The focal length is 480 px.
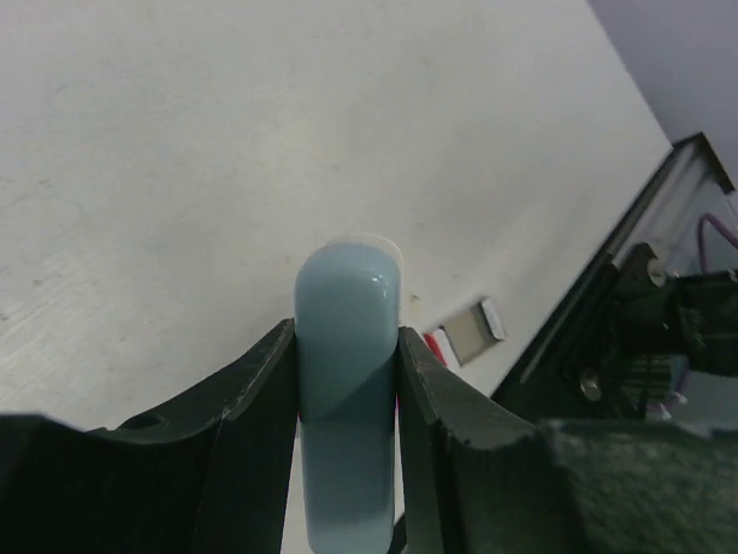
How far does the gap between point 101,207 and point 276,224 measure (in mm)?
106

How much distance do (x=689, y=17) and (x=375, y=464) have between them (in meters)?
0.622

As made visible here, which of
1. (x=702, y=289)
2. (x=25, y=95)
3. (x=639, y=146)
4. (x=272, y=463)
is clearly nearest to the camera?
(x=272, y=463)

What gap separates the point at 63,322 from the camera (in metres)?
0.258

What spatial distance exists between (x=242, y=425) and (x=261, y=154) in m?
0.277

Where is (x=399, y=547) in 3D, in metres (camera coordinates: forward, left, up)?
(0.336, -0.022, -0.194)

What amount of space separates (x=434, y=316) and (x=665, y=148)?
40.8 centimetres

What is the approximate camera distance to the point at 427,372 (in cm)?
10.0

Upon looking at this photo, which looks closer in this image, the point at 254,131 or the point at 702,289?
the point at 254,131

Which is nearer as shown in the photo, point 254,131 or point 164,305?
point 164,305

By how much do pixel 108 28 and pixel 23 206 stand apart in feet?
0.409

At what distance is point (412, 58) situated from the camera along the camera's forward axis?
40.5 cm

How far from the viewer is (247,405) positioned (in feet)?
0.273

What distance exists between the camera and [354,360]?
0.126 m

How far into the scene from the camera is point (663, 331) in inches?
16.39

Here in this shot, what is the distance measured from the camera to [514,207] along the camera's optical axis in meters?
0.436

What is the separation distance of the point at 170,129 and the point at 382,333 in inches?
9.66

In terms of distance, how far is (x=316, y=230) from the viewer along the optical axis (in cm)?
33.9

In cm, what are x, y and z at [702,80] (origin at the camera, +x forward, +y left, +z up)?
(55.0, -38.8, 22.9)

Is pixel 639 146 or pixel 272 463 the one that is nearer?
pixel 272 463

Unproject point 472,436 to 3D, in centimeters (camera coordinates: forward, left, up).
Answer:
(6.5, -1.4, -2.2)

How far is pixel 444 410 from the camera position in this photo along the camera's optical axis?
0.263 feet

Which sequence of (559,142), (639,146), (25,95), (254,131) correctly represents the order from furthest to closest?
1. (639,146)
2. (559,142)
3. (254,131)
4. (25,95)
